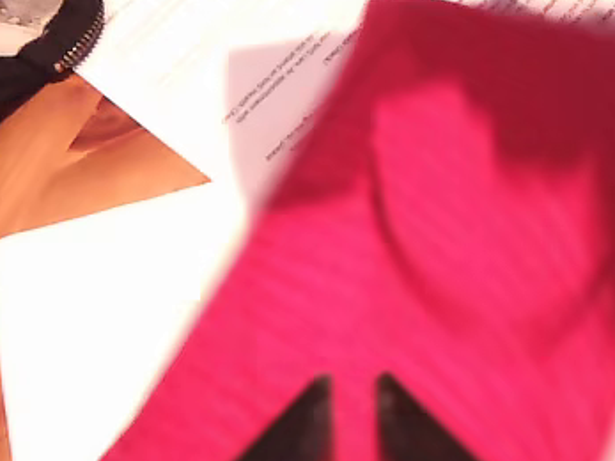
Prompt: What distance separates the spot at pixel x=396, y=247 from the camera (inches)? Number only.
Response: 10

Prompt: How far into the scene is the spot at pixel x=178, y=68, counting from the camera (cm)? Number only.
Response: 33

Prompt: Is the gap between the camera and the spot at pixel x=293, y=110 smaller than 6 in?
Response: No.

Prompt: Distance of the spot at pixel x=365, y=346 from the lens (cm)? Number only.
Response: 25

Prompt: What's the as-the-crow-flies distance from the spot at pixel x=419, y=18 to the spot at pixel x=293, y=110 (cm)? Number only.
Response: 6

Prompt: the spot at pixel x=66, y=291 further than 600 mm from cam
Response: No.

